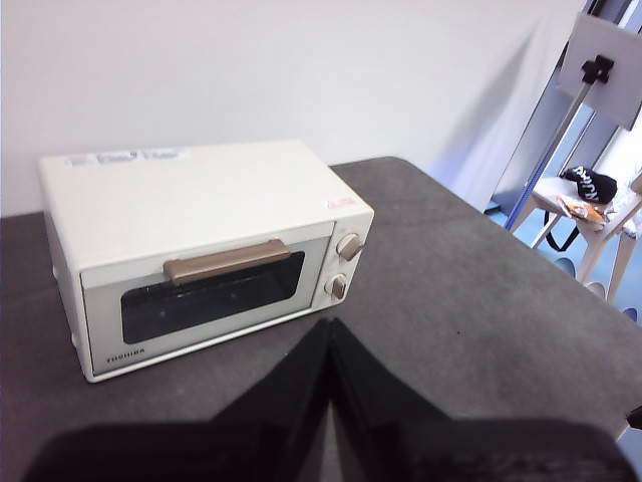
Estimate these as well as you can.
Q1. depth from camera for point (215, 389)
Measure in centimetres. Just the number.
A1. 56.7

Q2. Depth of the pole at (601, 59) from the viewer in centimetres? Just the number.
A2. 117.8

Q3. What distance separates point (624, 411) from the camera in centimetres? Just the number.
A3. 69.8

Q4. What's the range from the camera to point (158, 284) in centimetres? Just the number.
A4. 46.9

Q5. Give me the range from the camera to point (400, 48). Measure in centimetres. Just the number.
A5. 99.5

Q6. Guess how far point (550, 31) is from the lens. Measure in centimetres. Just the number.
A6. 129.7

